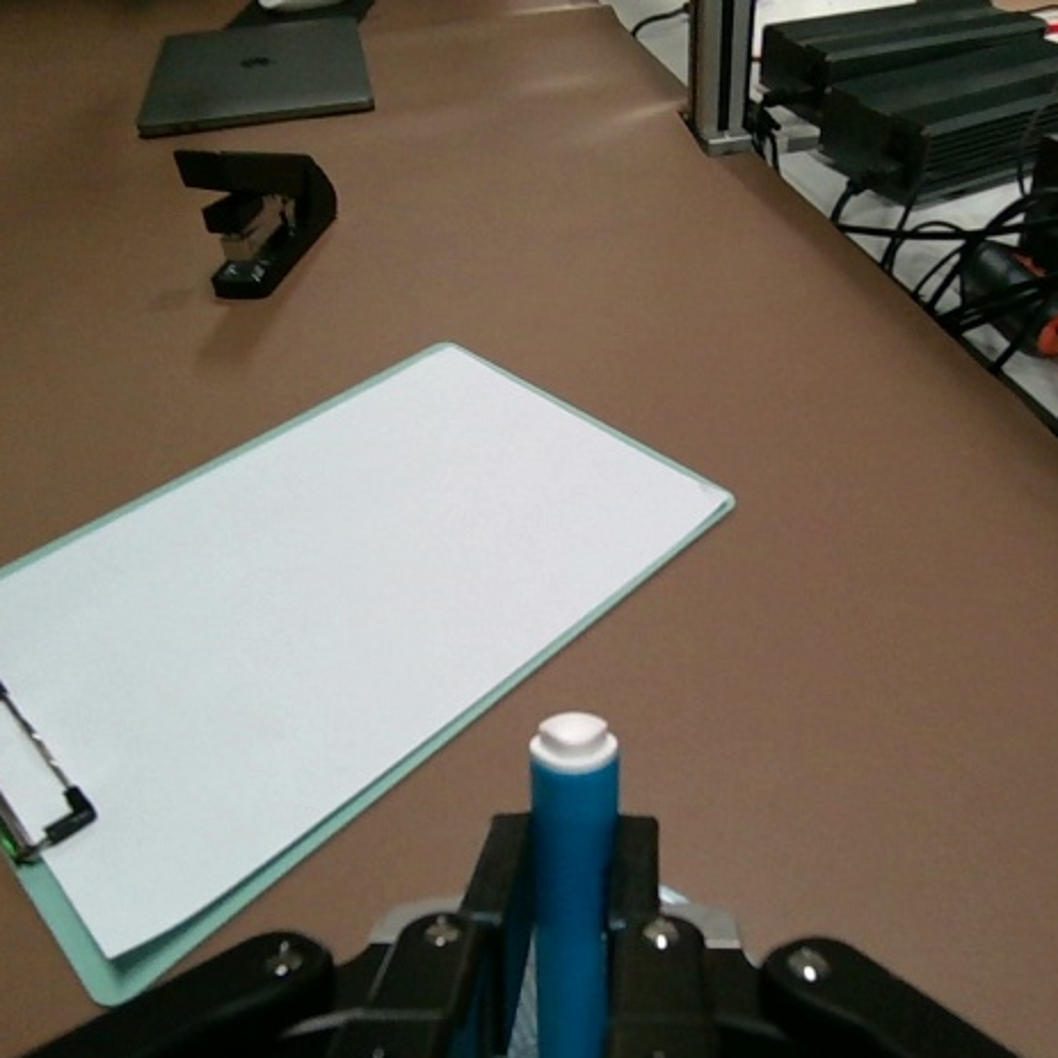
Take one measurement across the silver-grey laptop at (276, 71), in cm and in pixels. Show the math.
Actual size ~ 21.2 cm
Edges: (149, 87), (364, 60)
Size in pixels = sqrt((364 - 149)**2 + (87 - 60)**2) = 217 px
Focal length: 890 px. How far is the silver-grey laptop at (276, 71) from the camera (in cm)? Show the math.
Distance = focal length * actual size / size in pixels = 890 * 21.2 / 217 = 86.9 cm
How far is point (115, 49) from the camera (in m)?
1.01
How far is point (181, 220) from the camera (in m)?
0.67
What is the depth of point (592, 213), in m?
0.66
